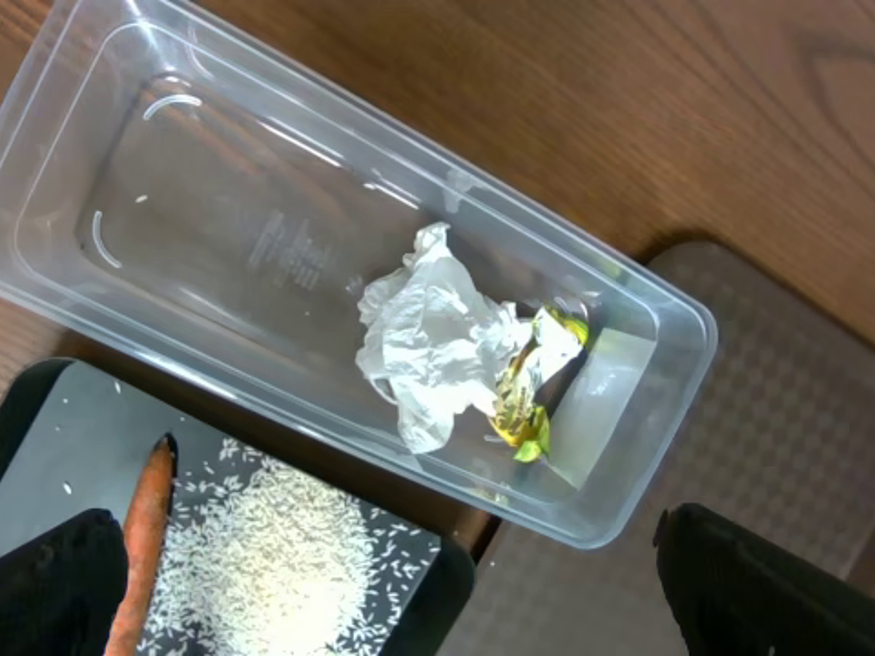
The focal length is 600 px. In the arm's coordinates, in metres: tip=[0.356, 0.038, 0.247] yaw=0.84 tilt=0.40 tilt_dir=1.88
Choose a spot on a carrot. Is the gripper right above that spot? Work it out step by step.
Carrot: at (146, 522)
Spot straight below the gripper: (291, 338)
Error right in the image ≈ -0.080 m
Error up in the image ≈ -0.098 m
Image right, in the arm's axes = (cos(yaw), sin(yaw)) = (cos(0.84), sin(0.84)) = (0.667, 0.745)
Image up, in the arm's axes = (-sin(yaw), cos(yaw)) = (-0.745, 0.667)
Move = error right × image right + error up × image up = -0.080 × (0.667, 0.745) + (-0.098) × (-0.745, 0.667) = (0.020, -0.125) m
New position = tip + move = (0.356, 0.038) + (0.020, -0.125) = (0.376, -0.087) m
Distance to move = √(0.020² + (-0.125)²) = 0.127 m
Lined up (within 0.02 m)? 0.127 ≥ 0.02, so no
